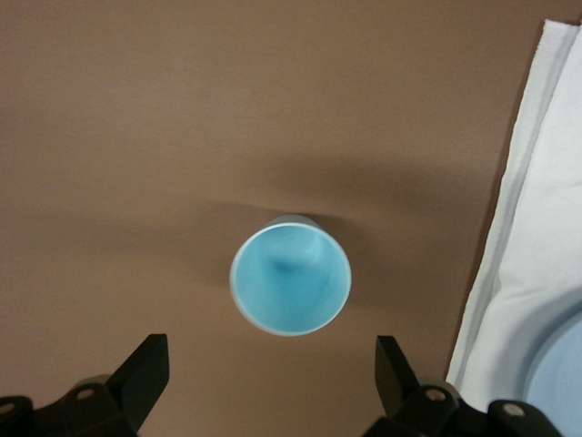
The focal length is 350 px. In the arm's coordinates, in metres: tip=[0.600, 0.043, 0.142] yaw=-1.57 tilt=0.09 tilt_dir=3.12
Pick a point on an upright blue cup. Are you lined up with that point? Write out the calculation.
Upright blue cup: pixel (291, 279)
Going straight down, the gripper lands at: (282, 263)
Offset right in the image: about 0.008 m
Offset up in the image: about -0.013 m
Image right, in the arm's axes = (cos(yaw), sin(yaw)) = (cos(-1.57), sin(-1.57)) = (0.001, -1.000)
Image up, in the arm's axes = (-sin(yaw), cos(yaw)) = (1.000, 0.001)
Move = offset right * image right + offset up * image up = 0.008 * (0.001, -1.000) + (-0.013) * (1.000, 0.001) = (-0.013, -0.008) m
Target = tip + move = (0.600, 0.043) + (-0.013, -0.008) = (0.587, 0.035) m
Distance to move = sqrt((-0.013)^2 + (-0.008)^2) = 0.015 m
Lined up (within 0.02 m)? 0.015 < 0.02, so yes
